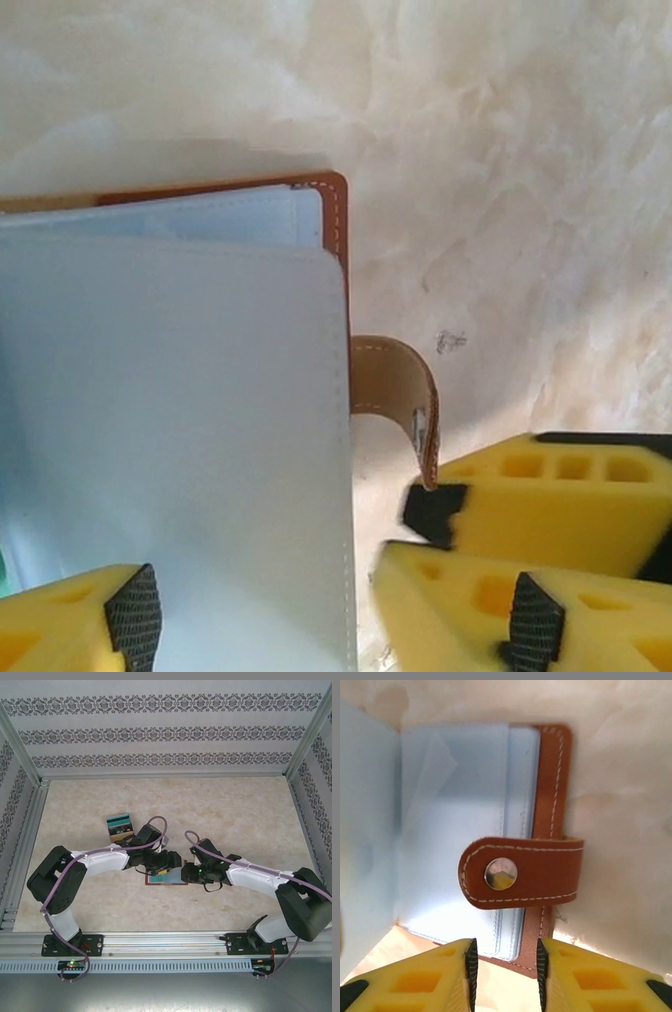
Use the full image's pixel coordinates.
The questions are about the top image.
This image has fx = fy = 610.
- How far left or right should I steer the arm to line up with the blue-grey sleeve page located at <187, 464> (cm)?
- About 2.2 cm left, I think.
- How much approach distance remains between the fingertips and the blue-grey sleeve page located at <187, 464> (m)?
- 0.006 m from the fingertips.
